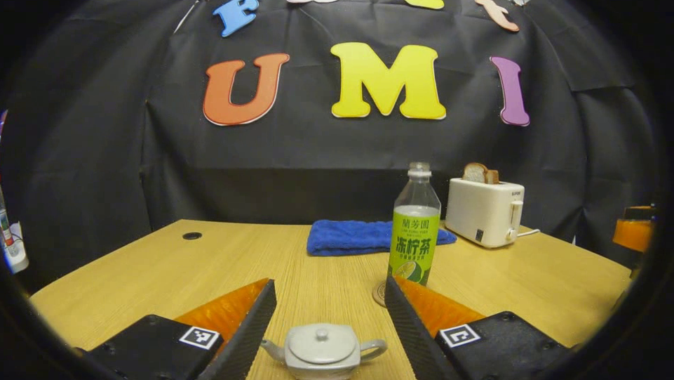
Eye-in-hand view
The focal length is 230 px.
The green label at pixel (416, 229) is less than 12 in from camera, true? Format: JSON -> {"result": true}
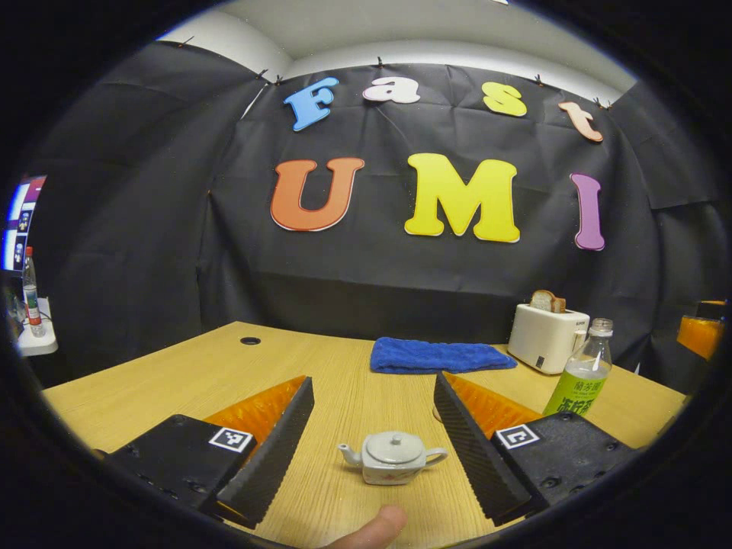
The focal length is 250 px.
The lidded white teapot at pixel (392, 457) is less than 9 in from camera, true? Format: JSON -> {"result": true}
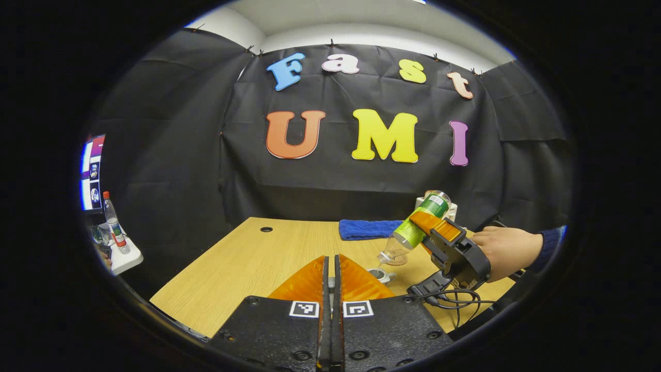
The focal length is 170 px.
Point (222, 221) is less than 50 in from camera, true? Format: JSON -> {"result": true}
